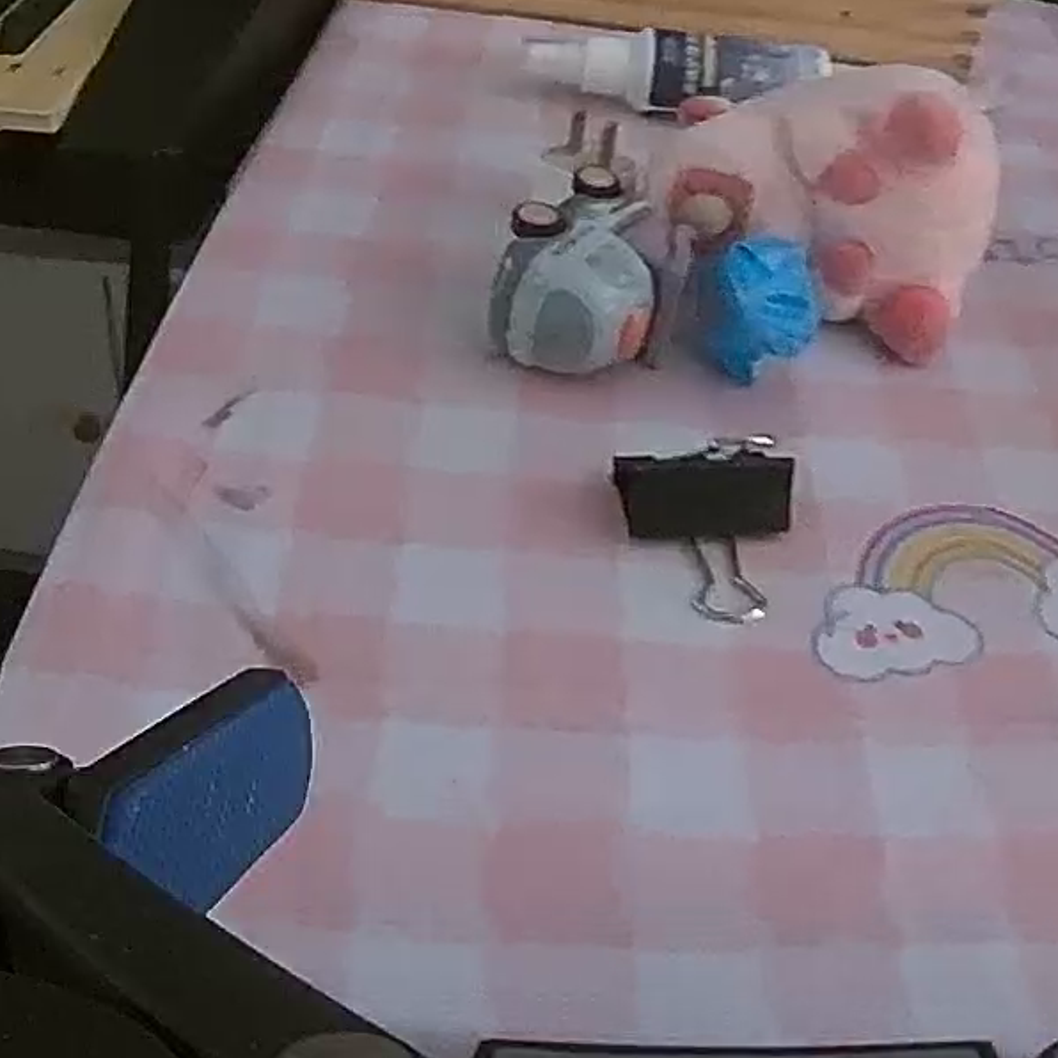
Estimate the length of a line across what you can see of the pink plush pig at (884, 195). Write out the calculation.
Actual size ~ 9.4 cm
Edges: (717, 101), (983, 251)
Size in pixels = sqrt((983 - 717)**2 + (251 - 101)**2) = 305 px
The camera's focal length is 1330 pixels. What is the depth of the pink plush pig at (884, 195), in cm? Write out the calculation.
Depth = focal length * actual size / size in pixels = 1330 * 9.4 / 305 = 41.0 cm
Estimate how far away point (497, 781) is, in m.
0.26
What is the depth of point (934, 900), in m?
0.26
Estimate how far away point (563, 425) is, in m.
0.35
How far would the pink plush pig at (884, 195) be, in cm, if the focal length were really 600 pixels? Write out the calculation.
Depth = focal length * actual size / size in pixels = 600 * 9.4 / 305 = 18.5 cm
